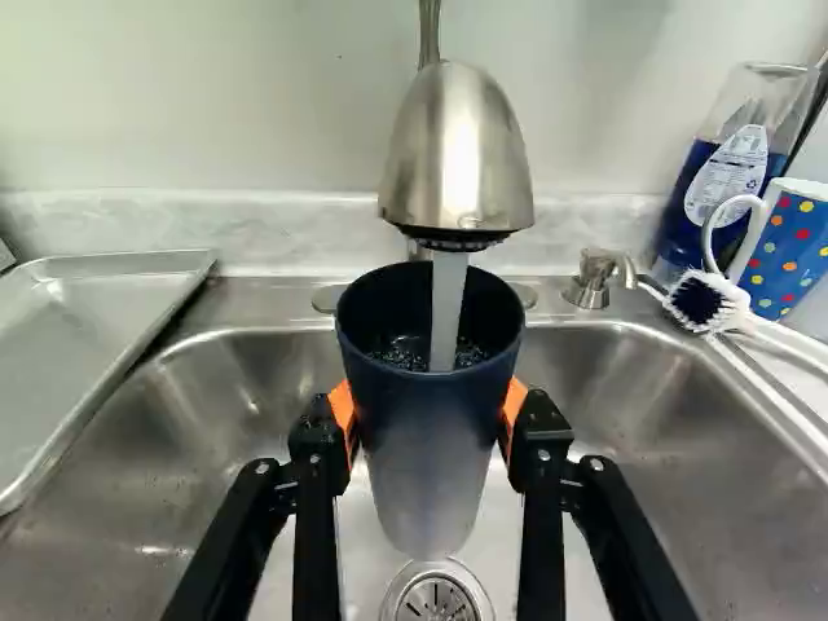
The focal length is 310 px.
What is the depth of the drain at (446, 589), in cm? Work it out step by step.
Physical size: about 9.8 cm
Edges: (388, 589), (483, 589)
Size in the image = 483 - 388 = 95 px
Distance from the camera = focal length * physical size / size in the image = 310 * 9.8 / 95 = 32.0 cm
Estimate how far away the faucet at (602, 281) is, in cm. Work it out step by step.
Physical size: about 7.3 cm
Edges: (589, 309), (617, 253)
Size in the image = sqrt((617 - 589)^2 + (309 - 253)^2) = 63 px
Distance from the camera = focal length * physical size / size in the image = 310 * 7.3 / 63 = 35.9 cm
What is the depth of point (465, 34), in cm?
30.7
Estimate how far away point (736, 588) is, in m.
0.255
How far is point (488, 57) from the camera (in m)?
0.320
